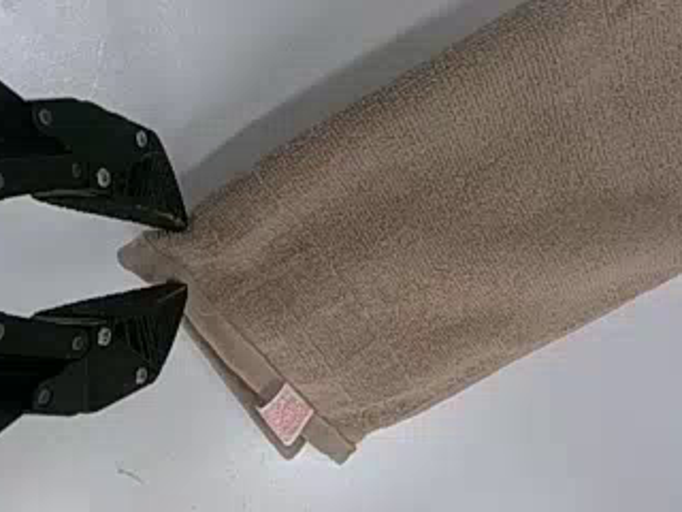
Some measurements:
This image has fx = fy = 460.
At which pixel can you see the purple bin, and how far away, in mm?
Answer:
I'd need a view that shows the purple bin, and this one doesn't.
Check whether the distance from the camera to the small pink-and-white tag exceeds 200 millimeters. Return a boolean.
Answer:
true
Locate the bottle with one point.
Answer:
I don't see the bottle anywhere in the frame.
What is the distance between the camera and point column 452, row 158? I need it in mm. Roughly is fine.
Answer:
206 millimeters
